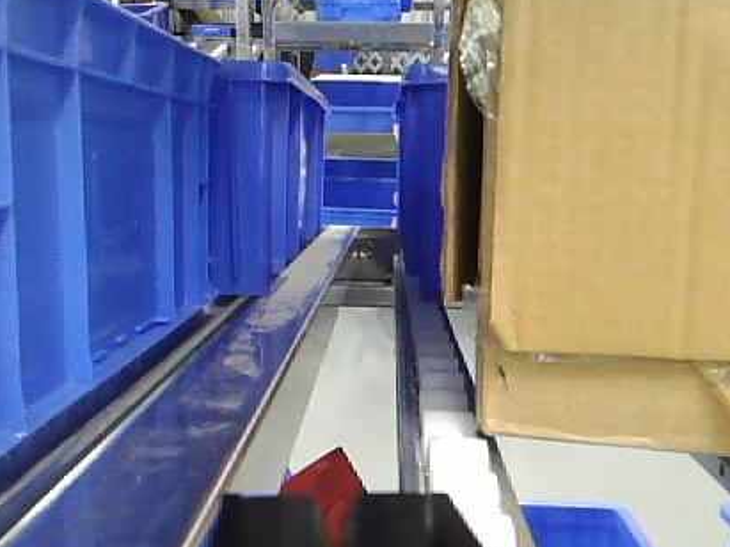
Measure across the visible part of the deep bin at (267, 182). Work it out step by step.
True size ≈ 16.8 cm
Opposite edges: (264, 290), (272, 62)
Apparent size = √((272 − 264)² + (290 − 62)²) = 228 px
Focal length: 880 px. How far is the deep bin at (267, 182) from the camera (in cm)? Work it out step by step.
Distance = focal length × true size ÷ apparent size = 880 × 16.8 ÷ 228 = 64.8 cm
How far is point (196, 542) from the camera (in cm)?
24.8
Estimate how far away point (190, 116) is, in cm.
54.1
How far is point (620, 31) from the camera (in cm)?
28.8
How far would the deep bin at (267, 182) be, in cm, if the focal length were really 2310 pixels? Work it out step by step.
Distance = focal length × true size ÷ apparent size = 2310 × 16.8 ÷ 228 = 170.2 cm
